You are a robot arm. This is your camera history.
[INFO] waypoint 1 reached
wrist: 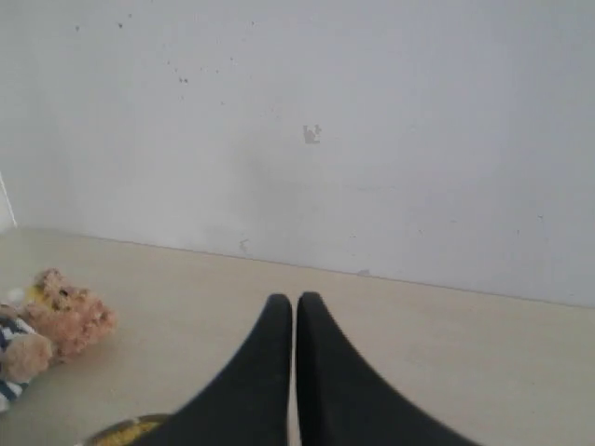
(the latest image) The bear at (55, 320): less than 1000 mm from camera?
Yes.
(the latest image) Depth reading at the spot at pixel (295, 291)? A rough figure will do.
720 mm.
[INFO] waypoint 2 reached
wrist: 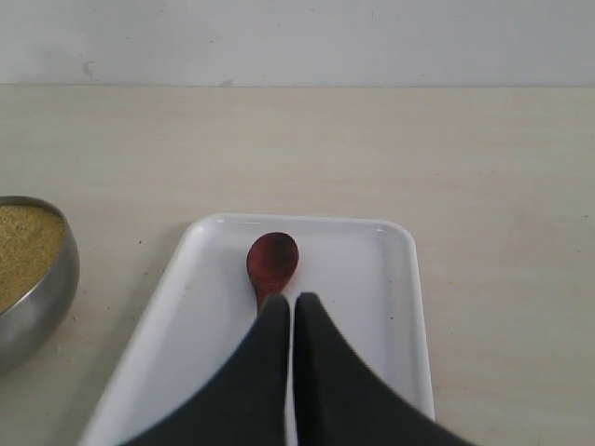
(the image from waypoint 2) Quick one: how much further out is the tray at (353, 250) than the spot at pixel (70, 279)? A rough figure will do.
91 mm.
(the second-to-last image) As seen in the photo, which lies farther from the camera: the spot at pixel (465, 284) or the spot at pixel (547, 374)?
The spot at pixel (465, 284).
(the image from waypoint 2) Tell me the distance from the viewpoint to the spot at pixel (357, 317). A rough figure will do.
346 mm.
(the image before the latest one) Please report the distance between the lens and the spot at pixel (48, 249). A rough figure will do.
892 mm.
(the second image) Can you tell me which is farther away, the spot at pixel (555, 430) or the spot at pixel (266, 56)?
The spot at pixel (266, 56).
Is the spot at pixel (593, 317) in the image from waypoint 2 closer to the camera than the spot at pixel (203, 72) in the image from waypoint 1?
Yes.
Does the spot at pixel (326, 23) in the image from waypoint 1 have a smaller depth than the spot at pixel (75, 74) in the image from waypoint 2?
Yes.
